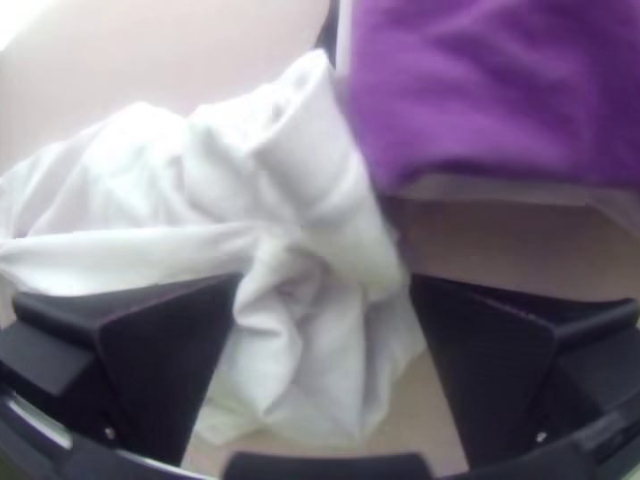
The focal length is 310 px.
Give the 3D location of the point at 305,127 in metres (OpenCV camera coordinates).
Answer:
(-0.005, -0.033, 0.086)

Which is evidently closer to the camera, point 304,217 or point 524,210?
point 304,217

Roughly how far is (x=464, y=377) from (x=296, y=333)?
0.059 m

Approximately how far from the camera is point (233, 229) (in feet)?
0.337

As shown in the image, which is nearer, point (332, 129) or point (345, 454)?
point (332, 129)

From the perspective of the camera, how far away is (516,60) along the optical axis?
3.8cm

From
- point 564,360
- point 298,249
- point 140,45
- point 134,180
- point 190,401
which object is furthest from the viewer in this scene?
point 140,45

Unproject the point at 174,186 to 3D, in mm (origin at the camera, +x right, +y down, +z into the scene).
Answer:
(-59, -21, 113)

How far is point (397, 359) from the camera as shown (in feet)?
0.409

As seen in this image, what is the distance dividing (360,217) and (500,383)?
0.063m

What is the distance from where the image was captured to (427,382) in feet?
0.473

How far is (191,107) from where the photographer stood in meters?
0.150

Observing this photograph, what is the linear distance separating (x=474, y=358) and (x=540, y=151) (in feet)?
0.176

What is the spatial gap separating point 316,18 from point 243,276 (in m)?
0.127

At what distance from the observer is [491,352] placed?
2.42 inches

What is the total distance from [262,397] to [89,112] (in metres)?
0.238

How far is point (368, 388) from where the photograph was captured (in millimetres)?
124

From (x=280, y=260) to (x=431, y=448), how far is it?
0.162 m

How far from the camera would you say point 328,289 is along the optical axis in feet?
0.356

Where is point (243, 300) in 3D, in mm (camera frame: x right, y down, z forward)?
(-26, 21, 101)

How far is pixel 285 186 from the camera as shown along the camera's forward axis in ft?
0.299

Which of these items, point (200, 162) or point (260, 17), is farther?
point (260, 17)

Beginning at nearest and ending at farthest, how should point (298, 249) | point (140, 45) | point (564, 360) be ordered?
1. point (564, 360)
2. point (298, 249)
3. point (140, 45)
